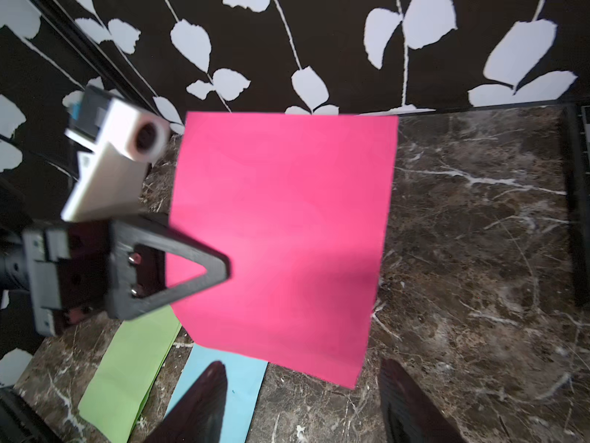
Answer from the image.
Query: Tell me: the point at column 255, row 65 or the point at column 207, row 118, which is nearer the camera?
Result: Between the point at column 255, row 65 and the point at column 207, row 118, the one closer to the camera is the point at column 207, row 118.
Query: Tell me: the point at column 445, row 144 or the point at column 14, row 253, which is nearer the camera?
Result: Between the point at column 445, row 144 and the point at column 14, row 253, the one closer to the camera is the point at column 14, row 253.
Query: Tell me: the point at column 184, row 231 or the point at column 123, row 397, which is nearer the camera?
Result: Between the point at column 184, row 231 and the point at column 123, row 397, the one closer to the camera is the point at column 184, row 231.
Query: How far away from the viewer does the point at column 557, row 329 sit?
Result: In camera coordinates, the point at column 557, row 329 has a depth of 27.2cm.
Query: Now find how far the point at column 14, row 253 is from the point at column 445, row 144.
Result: Taking depth into account, the point at column 445, row 144 and the point at column 14, row 253 are 54.8cm apart.
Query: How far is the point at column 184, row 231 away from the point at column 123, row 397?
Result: The segment joining the point at column 184, row 231 and the point at column 123, row 397 has a length of 43.1cm.
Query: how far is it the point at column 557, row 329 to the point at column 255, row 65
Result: The distance from the point at column 557, row 329 to the point at column 255, row 65 is 63.0cm.
